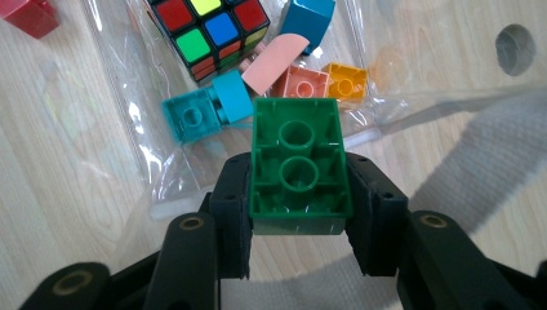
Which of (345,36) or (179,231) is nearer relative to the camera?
(179,231)

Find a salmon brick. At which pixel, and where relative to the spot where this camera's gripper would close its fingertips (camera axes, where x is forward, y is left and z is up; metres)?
(299, 84), offset (0.095, -0.011, 0.058)

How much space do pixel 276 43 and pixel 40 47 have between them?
158mm

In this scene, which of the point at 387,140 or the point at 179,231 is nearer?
the point at 179,231

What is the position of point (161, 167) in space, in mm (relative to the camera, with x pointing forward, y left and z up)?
(209, 83, -9)

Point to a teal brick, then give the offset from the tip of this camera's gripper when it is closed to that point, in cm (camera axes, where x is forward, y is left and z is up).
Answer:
[188,116], offset (7.9, 6.6, 3.3)

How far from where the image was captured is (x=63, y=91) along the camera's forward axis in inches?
7.53

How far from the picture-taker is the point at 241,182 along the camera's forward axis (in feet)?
0.254

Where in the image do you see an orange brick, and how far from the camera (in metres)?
(347,80), 0.215 metres

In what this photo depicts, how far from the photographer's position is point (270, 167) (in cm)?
9.5

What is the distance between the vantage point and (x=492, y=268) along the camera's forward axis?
5.2 centimetres

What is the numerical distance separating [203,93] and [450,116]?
231mm

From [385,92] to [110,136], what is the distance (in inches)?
8.85

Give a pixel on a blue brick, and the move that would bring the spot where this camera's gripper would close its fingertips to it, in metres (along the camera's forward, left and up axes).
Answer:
[307, 21], offset (0.085, -0.016, 0.101)

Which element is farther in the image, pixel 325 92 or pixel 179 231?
pixel 325 92

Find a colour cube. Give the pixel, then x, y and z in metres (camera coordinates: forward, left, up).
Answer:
(208,29), at (0.155, 0.036, 0.070)

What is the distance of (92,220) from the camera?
200mm

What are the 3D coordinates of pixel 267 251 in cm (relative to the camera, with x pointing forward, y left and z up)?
(23.2, 0.4, -7.9)

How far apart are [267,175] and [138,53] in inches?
6.41

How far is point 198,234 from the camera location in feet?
0.204

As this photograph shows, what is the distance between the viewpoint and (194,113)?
0.629ft

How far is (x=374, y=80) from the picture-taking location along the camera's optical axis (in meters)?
0.245

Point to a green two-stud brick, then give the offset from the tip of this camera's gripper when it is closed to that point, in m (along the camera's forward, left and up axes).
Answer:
(297, 167), offset (-0.021, 0.001, 0.003)
